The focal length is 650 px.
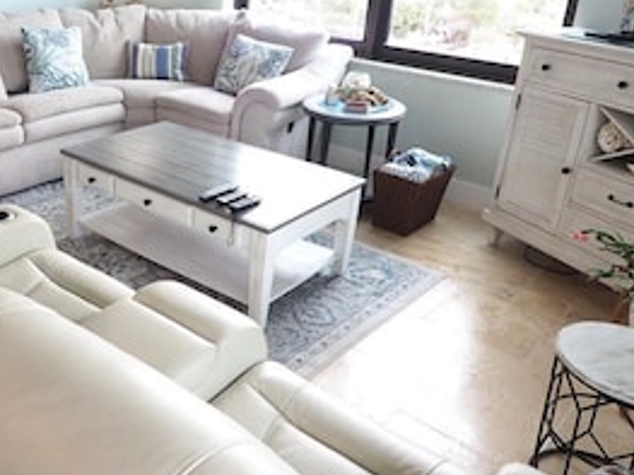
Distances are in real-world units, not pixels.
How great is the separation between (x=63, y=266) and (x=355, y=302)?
1308 millimetres

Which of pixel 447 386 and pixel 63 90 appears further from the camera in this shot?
pixel 63 90

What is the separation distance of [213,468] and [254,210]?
1.88 meters

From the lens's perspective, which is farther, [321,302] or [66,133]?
[66,133]

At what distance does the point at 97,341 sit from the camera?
0.66m

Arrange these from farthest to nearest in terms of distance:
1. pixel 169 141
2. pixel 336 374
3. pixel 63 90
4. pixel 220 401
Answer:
pixel 63 90 > pixel 169 141 > pixel 336 374 > pixel 220 401

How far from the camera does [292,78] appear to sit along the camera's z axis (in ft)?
11.9

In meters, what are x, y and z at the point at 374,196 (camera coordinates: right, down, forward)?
(0.26, -0.23, 3.53)

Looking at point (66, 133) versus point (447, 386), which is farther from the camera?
point (66, 133)

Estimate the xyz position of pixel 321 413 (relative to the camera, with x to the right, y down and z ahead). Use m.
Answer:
(-0.01, 0.37, 1.49)

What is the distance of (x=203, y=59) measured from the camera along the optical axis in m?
4.12

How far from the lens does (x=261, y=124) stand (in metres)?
3.50

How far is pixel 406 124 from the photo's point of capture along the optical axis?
13.5 ft

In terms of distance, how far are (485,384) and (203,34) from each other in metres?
2.79

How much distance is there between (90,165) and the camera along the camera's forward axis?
2.64m

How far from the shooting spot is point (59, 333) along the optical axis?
2.11 feet

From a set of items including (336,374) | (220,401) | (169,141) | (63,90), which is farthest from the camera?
(63,90)

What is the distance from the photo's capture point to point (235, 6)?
461cm

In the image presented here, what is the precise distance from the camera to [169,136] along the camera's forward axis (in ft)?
9.94

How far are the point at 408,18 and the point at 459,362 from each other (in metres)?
2.32

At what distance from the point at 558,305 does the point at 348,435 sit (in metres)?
1.83

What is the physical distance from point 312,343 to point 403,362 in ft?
1.05

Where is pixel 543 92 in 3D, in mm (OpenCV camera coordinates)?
(934, -649, 3079)
